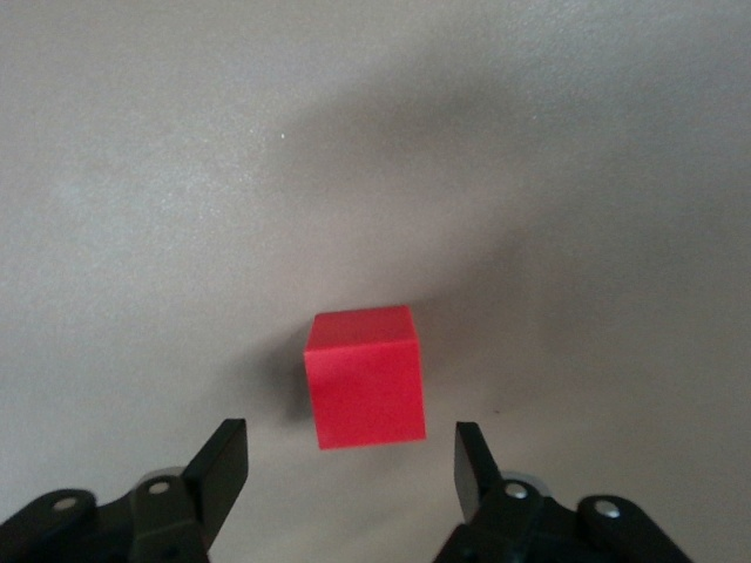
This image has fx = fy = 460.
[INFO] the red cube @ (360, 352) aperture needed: 3.5 cm.
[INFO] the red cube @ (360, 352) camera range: 14.2 cm.
